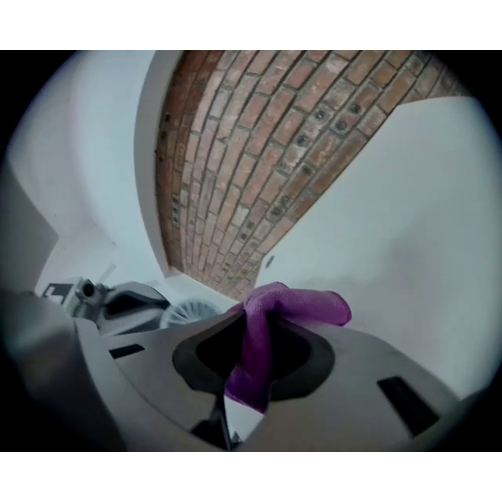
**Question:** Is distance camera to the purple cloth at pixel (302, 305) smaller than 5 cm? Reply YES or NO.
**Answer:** NO.

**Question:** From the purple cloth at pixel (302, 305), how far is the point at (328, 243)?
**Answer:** 18.2 cm.

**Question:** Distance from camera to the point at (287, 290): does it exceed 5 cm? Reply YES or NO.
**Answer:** YES.

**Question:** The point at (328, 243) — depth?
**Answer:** 22.4 cm.

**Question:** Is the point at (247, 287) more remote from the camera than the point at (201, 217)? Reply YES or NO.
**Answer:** YES.

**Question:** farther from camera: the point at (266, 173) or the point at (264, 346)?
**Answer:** The point at (266, 173).

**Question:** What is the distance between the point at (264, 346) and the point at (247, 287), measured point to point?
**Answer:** 86.2 cm.

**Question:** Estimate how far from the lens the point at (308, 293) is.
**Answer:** 10.3 cm.

